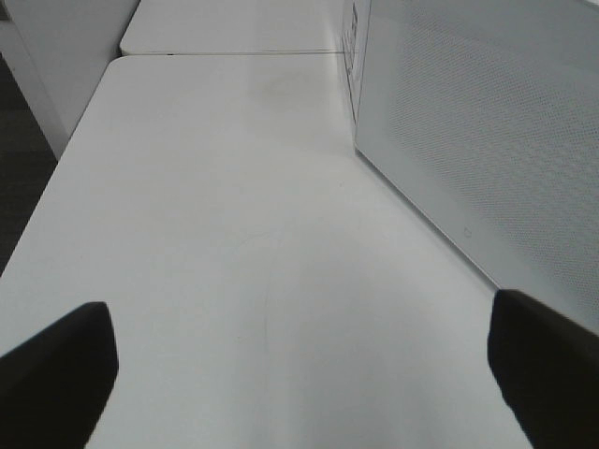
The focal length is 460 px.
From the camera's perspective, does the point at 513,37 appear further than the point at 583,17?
Yes

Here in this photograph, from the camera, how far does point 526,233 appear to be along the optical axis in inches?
14.05

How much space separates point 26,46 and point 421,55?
1.291 feet

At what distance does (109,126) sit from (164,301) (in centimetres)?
27.5

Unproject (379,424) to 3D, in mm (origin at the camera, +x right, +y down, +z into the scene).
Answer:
(59, 160, 339)

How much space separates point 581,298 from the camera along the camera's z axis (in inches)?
13.08

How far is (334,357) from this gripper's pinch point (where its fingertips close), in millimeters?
270

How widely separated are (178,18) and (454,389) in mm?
690

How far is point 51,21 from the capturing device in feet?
1.722

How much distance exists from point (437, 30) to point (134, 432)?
0.376 meters

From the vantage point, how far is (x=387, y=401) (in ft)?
1.147

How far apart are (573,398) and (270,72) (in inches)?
24.39

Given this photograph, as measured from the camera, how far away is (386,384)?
0.358 m

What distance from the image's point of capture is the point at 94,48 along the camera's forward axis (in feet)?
2.086

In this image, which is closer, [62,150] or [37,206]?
[37,206]

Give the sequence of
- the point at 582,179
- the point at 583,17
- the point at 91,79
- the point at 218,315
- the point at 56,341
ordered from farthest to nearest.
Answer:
the point at 91,79 → the point at 218,315 → the point at 582,179 → the point at 583,17 → the point at 56,341

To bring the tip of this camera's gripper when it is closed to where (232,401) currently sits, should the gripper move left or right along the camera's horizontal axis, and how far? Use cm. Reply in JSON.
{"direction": "left", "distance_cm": 4.9}

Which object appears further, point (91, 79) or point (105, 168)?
point (91, 79)

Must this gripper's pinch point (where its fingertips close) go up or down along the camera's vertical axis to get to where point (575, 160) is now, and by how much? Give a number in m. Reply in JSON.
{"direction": "up", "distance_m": 0.060}

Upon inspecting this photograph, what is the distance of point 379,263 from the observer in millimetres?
436

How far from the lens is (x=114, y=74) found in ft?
2.165

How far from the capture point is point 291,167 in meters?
0.526

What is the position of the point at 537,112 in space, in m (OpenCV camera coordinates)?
(0.159, -0.061, 0.310)

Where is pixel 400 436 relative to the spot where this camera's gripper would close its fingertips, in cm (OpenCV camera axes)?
(7.3, 13.4, 21.2)

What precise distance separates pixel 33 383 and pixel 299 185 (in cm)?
42.6

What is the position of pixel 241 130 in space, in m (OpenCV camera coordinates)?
(-0.069, -0.091, 0.572)

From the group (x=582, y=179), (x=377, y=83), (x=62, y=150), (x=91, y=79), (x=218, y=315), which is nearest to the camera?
(x=582, y=179)
